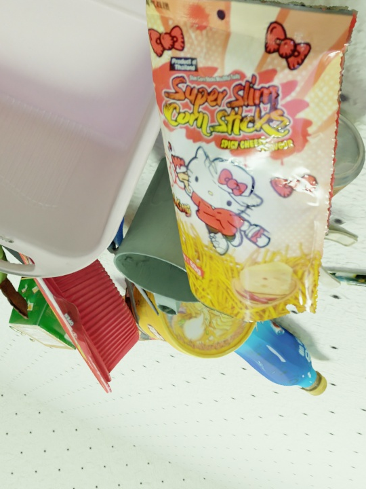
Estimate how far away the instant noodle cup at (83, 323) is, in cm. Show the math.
Opposite edges: (35, 278), (109, 392)
True size ~ 14.6 cm
Size in the image = sqrt((109 - 35)**2 + (392 - 278)**2) = 136 px
Focal length ~ 620 px
Depth = focal length * true size / size in the image = 620 * 14.6 / 136 = 66.6 cm
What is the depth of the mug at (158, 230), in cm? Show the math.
Opposite edges: (160, 160), (192, 302)
True size ~ 12.8 cm
Size in the image = sqrt((192 - 160)**2 + (302 - 160)**2) = 146 px
Depth = focal length * true size / size in the image = 620 * 12.8 / 146 = 54.4 cm
